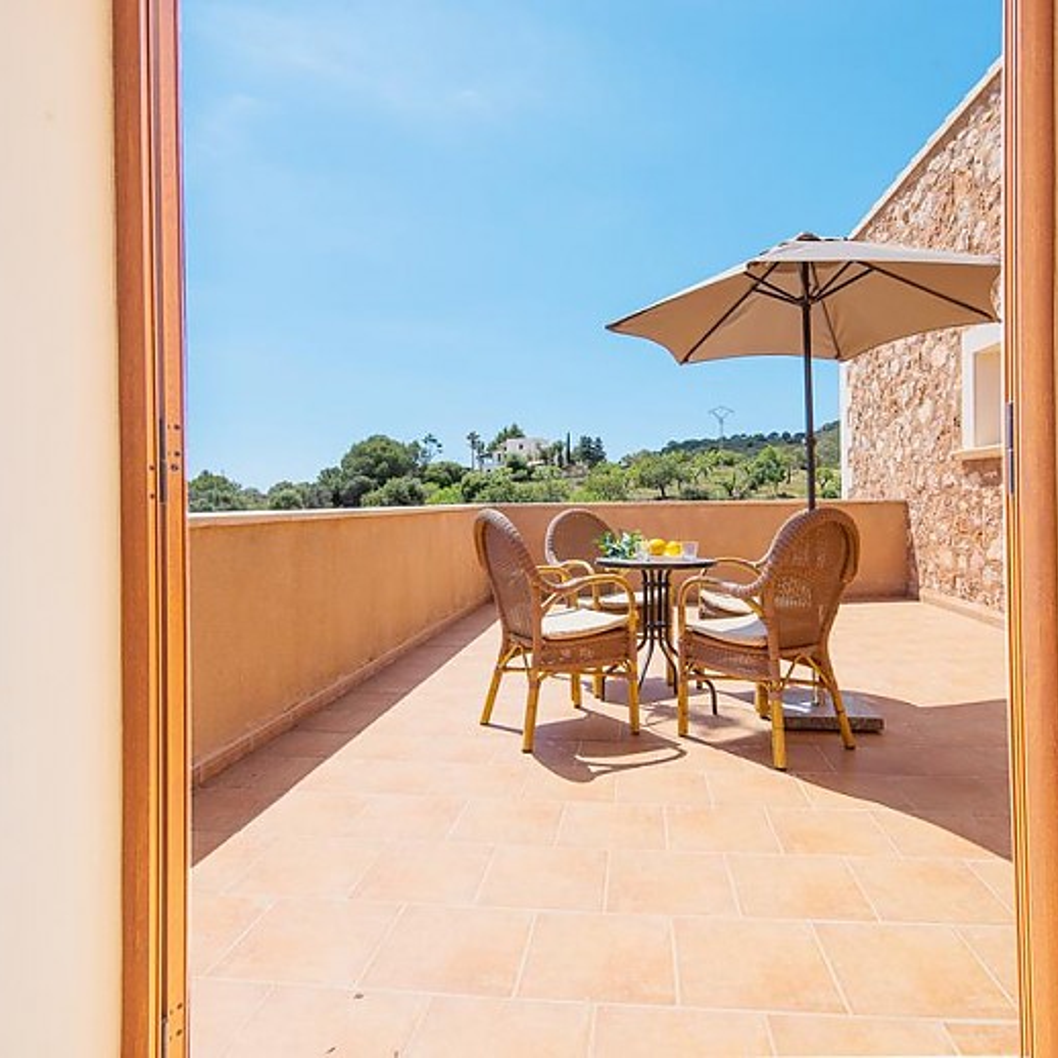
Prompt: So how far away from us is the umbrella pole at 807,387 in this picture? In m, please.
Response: approximately 4.74 metres

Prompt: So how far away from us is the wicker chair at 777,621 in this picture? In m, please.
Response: approximately 3.89 metres

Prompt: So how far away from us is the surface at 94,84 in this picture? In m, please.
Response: approximately 1.93 metres

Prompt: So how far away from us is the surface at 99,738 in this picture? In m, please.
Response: approximately 1.94 metres

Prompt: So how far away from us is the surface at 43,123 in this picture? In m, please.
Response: approximately 1.85 metres

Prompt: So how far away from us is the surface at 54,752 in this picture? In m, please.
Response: approximately 1.86 metres

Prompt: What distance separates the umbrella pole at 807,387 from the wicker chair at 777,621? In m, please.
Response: approximately 1.52 metres

